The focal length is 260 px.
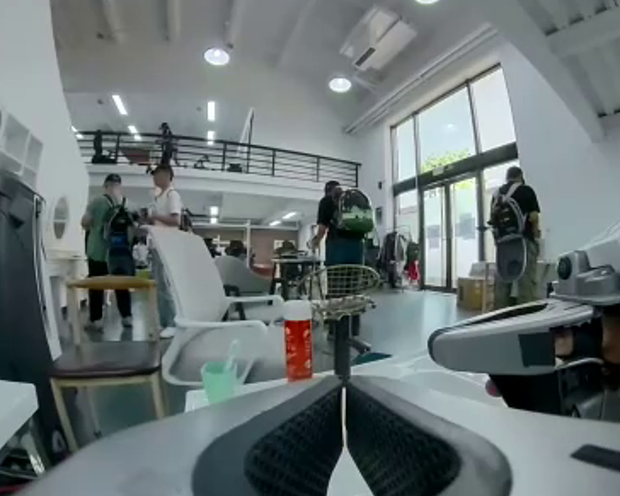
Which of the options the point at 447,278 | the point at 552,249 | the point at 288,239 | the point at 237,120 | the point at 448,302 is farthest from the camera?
the point at 288,239

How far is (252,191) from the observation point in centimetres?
586.7

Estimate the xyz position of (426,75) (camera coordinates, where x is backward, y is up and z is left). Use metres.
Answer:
(-4.375, 3.572, -2.320)

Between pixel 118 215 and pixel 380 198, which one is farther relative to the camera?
pixel 380 198

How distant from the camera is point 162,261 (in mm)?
795

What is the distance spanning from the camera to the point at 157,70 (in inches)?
188.82

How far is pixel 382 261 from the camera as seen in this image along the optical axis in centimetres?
552.1

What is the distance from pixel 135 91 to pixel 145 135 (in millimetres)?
1074

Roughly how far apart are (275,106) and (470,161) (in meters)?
4.63

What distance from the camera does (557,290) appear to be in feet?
0.48

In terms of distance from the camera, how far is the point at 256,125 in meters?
5.83

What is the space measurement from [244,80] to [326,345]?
6114mm

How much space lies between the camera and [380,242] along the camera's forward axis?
19.396ft

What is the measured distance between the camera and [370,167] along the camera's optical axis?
21.243 feet

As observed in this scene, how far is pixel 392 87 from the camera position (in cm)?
521.2

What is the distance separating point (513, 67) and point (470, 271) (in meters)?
3.54

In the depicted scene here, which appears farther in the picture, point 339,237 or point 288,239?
point 288,239

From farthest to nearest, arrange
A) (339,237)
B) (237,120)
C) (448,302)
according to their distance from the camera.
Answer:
(237,120) > (448,302) > (339,237)

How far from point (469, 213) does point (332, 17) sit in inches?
193.96

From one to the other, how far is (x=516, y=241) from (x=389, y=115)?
5.13m

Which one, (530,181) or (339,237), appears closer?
(339,237)

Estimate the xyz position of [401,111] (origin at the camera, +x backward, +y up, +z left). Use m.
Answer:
(-5.453, 3.269, -2.111)

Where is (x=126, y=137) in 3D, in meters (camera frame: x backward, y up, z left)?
(-5.099, 2.531, 4.262)
